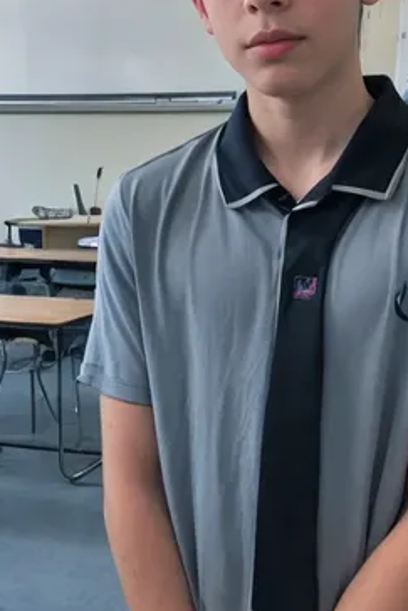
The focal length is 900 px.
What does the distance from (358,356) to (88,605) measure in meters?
2.04

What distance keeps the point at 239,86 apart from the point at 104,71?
881 millimetres

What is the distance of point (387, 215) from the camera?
74cm

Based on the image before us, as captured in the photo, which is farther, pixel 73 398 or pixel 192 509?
pixel 73 398

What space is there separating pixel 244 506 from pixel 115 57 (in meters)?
5.24

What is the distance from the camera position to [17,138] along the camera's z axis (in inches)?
241

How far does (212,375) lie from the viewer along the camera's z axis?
0.79m

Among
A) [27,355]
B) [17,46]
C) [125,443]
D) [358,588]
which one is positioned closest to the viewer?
[358,588]

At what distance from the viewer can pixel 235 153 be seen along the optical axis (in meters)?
0.82

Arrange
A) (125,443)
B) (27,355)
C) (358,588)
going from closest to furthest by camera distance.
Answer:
(358,588) < (125,443) < (27,355)

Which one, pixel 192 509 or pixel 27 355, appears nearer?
pixel 192 509

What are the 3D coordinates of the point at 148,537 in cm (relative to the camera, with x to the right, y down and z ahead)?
(-5, 22, 83)

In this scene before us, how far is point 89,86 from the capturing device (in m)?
5.81

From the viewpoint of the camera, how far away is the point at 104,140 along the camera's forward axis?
5.87 metres

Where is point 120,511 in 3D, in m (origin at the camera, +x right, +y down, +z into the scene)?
(-0.08, 0.19, 0.84)

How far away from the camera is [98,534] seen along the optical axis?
119 inches

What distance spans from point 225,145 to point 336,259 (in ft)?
0.56

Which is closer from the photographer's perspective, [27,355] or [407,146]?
[407,146]

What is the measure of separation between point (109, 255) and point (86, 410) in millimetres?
3664

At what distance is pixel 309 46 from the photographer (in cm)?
74

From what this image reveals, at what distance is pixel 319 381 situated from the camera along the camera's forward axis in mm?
741

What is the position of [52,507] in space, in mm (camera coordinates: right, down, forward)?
(-555, 745, 3302)
